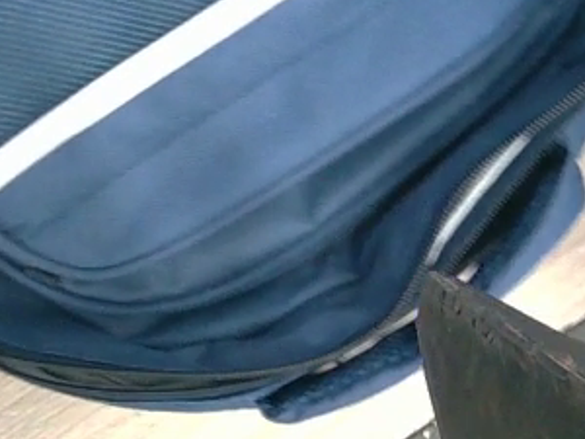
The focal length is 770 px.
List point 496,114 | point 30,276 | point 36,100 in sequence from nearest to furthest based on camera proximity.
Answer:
point 36,100, point 30,276, point 496,114

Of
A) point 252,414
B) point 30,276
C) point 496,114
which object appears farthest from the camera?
point 252,414

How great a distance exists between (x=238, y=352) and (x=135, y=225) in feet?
0.218

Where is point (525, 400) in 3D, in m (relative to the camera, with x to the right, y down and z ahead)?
(0.031, 0.024, 0.106)

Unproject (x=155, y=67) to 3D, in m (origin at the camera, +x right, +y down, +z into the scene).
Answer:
(-0.039, -0.044, 0.215)

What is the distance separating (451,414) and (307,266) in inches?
5.80

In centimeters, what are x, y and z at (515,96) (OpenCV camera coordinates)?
(7.9, -4.4, 28.1)

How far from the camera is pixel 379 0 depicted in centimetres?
23.9

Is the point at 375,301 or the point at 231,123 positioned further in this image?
the point at 375,301

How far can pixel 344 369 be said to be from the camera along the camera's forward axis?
267mm

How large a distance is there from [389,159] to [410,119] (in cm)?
1.6

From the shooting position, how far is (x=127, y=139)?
220 mm

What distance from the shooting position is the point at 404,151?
0.889 feet

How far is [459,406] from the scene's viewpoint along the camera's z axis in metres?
0.132

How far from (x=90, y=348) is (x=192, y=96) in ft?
0.316

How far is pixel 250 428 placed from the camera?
326 millimetres

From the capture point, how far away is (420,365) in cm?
27.4

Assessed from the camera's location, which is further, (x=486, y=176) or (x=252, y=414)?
(x=252, y=414)

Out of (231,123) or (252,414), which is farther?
(252,414)

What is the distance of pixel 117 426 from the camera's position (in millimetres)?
310

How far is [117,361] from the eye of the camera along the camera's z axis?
255 mm

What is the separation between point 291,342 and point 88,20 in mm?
130

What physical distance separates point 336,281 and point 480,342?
0.528 feet
